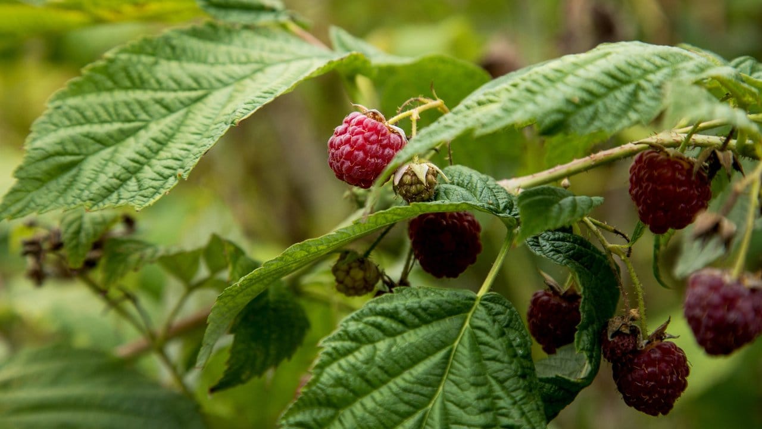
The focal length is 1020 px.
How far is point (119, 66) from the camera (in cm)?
25.6
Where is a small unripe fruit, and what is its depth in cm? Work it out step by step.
Position in the image: (355, 274)
Opposite edges: (334, 263), (375, 285)
Apparent size = √((375 - 334)² + (285 - 263)²) = 47 px
Real size ≈ 1.1 cm
Distance from the camera = focal length × real size / apparent size = 1020 × 1.1 / 47 = 23.9 cm
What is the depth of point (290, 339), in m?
0.255
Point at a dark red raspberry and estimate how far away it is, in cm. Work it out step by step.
Position in the image: (667, 190)
Opposite edges: (636, 157), (693, 218)
Apparent size = √((693 - 636)² + (218 - 157)²) = 83 px
Real size ≈ 1.7 cm
Distance from the camera = focal length × real size / apparent size = 1020 × 1.7 / 83 = 20.9 cm
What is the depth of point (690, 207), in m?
0.210
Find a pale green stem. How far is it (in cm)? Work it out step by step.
Position in the image: (610, 157)
Opposite edges: (498, 182), (734, 141)
Apparent size = √((734 - 498)² + (182 - 141)²) = 240 px
Real size ≈ 5.3 cm
Distance from the camera = focal length × real size / apparent size = 1020 × 5.3 / 240 = 22.5 cm
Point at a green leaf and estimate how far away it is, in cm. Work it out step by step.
Position in the image: (572, 94)
Opposite edges: (383, 173), (731, 70)
Apparent size = √((731 - 383)² + (173 - 70)²) = 363 px
Real size ≈ 7.0 cm
Distance from the camera = focal length × real size / apparent size = 1020 × 7.0 / 363 = 19.7 cm
